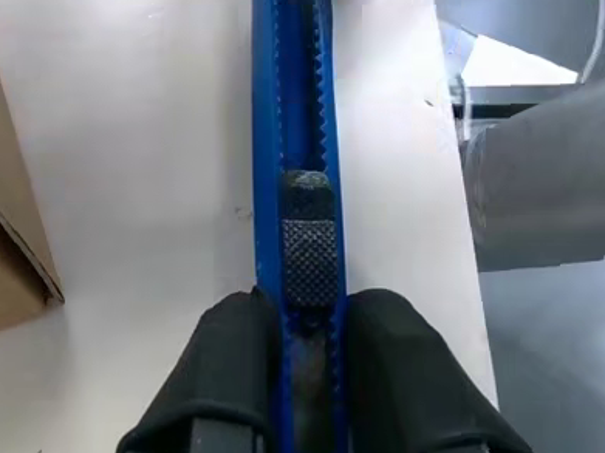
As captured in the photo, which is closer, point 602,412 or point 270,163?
point 270,163

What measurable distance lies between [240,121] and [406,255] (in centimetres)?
4.4

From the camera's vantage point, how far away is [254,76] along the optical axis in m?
0.127

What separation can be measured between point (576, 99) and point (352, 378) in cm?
27.3

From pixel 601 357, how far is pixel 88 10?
2.713 ft

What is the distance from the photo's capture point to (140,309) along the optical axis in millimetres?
110

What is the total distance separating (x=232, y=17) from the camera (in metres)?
0.141

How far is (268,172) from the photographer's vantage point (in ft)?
0.371

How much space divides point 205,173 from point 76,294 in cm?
3.4

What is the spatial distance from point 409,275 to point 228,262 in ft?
0.112

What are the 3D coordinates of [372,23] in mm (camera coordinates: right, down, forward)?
(15, -45, 141)

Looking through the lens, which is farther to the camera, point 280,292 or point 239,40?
point 239,40

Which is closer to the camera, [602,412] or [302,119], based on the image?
[302,119]

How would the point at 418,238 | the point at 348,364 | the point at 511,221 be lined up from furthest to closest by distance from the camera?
the point at 511,221
the point at 418,238
the point at 348,364

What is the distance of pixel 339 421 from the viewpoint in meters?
0.091

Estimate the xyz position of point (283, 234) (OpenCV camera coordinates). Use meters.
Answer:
(-0.003, 0.001, 0.106)

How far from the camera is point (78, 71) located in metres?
0.133

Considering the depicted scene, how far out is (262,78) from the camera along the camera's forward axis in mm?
123

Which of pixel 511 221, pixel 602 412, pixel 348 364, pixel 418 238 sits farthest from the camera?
pixel 602 412

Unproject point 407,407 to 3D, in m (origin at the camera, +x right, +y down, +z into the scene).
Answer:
(0.011, 0.020, 0.066)

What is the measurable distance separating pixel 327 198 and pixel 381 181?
1.8 centimetres

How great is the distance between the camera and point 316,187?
0.111 metres

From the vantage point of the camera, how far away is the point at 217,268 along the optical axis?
11.4 centimetres
